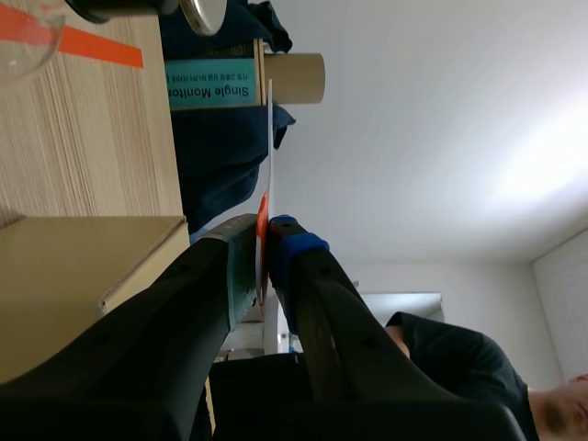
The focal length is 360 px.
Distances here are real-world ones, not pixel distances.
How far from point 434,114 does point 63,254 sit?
49.75 inches

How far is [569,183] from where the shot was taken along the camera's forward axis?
1587mm

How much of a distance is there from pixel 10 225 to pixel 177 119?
0.33m

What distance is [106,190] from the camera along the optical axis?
0.32 metres

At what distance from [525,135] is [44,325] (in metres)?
1.54

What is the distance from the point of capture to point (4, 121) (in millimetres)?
211

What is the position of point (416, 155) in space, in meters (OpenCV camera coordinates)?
(0.473, -0.254, 1.453)

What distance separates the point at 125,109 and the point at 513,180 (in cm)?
166.5

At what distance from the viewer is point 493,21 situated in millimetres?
918

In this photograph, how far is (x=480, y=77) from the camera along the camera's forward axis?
1.08 metres

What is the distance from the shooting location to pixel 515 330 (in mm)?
2366

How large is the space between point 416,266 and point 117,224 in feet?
8.50

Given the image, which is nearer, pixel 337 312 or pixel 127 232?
pixel 337 312

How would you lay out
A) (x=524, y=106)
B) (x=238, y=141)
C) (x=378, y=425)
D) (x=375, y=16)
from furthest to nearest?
1. (x=524, y=106)
2. (x=375, y=16)
3. (x=238, y=141)
4. (x=378, y=425)

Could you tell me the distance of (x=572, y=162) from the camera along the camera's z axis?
1.45 metres

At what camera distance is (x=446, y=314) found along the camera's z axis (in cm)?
245.6

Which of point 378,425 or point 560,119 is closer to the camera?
point 378,425

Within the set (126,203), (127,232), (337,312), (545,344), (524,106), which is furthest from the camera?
(545,344)

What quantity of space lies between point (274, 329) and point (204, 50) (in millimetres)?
1905

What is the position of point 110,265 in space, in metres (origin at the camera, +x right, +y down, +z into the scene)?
(-0.087, 0.021, 0.163)

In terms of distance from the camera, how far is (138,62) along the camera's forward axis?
374mm

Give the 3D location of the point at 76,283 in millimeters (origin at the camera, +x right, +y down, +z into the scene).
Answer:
(-93, 27, 148)

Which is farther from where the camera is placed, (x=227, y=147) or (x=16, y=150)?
(x=227, y=147)
